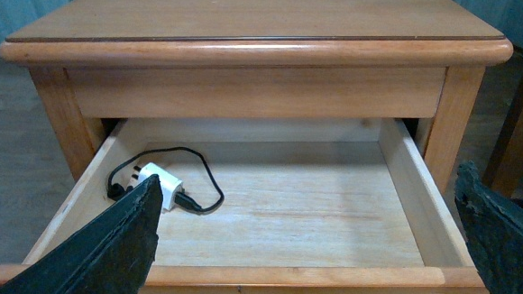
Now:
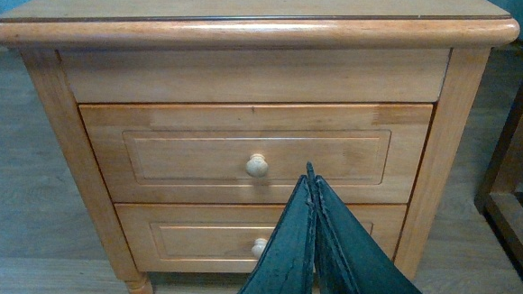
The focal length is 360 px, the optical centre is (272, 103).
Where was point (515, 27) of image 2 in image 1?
[508, 47]
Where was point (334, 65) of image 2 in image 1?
[334, 83]
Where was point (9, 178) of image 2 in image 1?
[13, 183]
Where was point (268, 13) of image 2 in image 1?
[269, 33]
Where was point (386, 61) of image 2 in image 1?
[384, 79]
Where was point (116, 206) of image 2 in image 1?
hidden
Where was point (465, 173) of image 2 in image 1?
hidden
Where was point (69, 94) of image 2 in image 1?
[76, 109]
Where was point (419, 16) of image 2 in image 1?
[416, 37]
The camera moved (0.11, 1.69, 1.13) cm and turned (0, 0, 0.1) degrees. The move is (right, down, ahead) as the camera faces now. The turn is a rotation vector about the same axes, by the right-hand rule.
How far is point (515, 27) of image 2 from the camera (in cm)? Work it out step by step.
In image 1: (508, 47)
Lens distortion: small
With the camera's turn undone = (508, 47) rotated by (0, 0, -0.1) degrees = (508, 47)
Shift in y = 47 - 27 = 20 px
Pixels from centre = 47 - 103 = -56 px
Depth = (focal length * move down - pixels from centre * move ahead) / shift = (360 * 1.69 - (-56) * 1.13) / 20 = (608.4 - (-63.28)) / 20 = 671.68 / 20 = 33.6 cm
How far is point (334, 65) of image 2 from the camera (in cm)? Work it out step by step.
In image 1: (334, 83)
Lens distortion: small
With the camera's turn undone = (334, 83) rotated by (0, 0, -0.1) degrees = (334, 83)
Shift in y = 83 - 65 = 18 px
Pixels from centre = 83 - 103 = -20 px
Depth = (focal length * move down - pixels from centre * move ahead) / shift = (360 * 1.69 - (-20) * 1.13) / 18 = (608.4 - (-22.6)) / 18 = 631 / 18 = 35.1 cm
